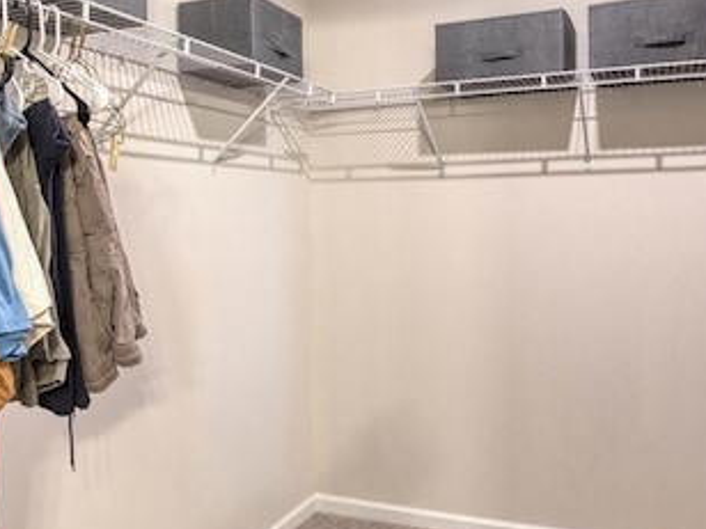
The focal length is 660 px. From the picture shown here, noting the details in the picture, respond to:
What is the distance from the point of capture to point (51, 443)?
1.79 metres

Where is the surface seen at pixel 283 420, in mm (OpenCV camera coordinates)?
(-259, 613, 2724)

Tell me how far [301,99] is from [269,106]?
0.20m

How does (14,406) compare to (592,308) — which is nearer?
(14,406)

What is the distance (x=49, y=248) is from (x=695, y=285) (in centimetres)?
196

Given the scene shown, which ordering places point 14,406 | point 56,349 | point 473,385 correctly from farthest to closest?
point 473,385 → point 14,406 → point 56,349

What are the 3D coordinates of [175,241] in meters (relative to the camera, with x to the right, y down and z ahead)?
(-0.54, -0.08, 2.15)

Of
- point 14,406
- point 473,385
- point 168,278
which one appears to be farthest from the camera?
point 473,385

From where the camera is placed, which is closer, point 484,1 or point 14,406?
point 14,406

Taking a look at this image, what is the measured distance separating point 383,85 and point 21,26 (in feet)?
4.52

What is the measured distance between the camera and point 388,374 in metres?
2.75

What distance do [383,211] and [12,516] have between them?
1582 millimetres

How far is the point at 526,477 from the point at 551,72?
152cm

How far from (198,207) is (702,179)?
172 cm

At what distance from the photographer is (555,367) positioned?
7.99ft

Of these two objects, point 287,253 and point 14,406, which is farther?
point 287,253

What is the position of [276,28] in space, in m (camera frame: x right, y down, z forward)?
(-0.24, -0.79, 2.20)

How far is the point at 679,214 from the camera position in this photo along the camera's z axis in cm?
219

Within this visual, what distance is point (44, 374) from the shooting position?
135cm

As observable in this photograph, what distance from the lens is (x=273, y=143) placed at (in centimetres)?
261

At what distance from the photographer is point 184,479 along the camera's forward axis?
2.23m

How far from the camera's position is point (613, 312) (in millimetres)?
2320

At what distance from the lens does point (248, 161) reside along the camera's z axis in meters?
2.47
